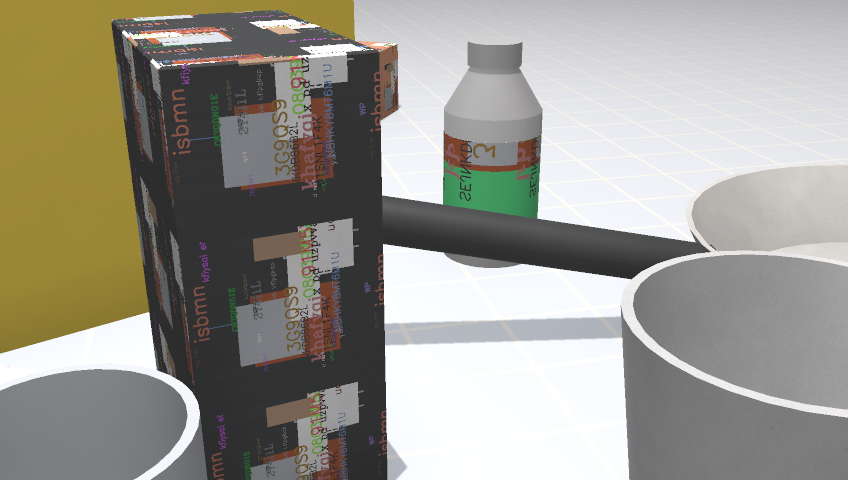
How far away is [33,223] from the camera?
0.401m

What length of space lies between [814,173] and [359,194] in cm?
36.6

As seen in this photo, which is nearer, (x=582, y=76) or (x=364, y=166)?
(x=364, y=166)

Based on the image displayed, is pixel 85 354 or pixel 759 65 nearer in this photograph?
pixel 85 354

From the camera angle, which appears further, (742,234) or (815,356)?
(742,234)

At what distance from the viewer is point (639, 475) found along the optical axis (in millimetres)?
223

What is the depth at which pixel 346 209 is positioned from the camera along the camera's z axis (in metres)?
0.272

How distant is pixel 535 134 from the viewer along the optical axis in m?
0.484

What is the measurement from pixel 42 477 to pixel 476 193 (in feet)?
0.960

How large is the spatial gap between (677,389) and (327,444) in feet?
0.467

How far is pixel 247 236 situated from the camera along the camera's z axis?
0.261 metres

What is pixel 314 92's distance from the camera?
25.5cm

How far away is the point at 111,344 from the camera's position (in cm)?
41.8

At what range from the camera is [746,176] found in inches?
20.35

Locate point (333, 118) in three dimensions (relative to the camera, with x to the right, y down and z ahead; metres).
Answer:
(-0.027, -0.036, 0.260)

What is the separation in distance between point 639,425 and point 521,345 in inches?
7.92

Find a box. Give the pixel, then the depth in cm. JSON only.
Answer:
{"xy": [262, 235], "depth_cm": 26.3}

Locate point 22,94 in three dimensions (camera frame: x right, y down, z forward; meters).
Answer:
(-0.175, -0.063, 0.382)
